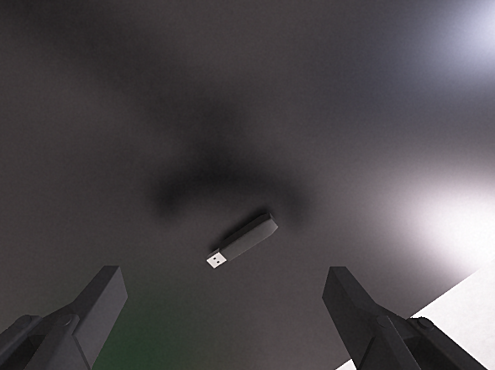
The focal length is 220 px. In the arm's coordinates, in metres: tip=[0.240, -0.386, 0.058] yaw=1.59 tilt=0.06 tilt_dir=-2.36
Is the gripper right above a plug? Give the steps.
Plug: pixel (244, 239)
Spot straight below the gripper: (226, 250)
Offset right in the picture ≈ 0.010 m
Offset up in the picture ≈ 0.009 m
Picture right, in the arm's axes = (cos(yaw), sin(yaw)) = (cos(1.59), sin(1.59)) = (-0.019, 1.000)
Picture up, in the arm's axes = (-sin(yaw), cos(yaw)) = (-1.000, -0.019)
Move = offset right * picture right + offset up * picture up = 0.010 * (-0.019, 1.000) + 0.009 * (-1.000, -0.019) = (-0.009, 0.010) m
Goal = tip + move = (0.240, -0.386) + (-0.009, 0.010) = (0.231, -0.376) m
Length of the move = sqrt((-0.009)^2 + 0.010^2) = 0.013 m
Lined up (within 0.02 m)? 0.013 < 0.02, so yes
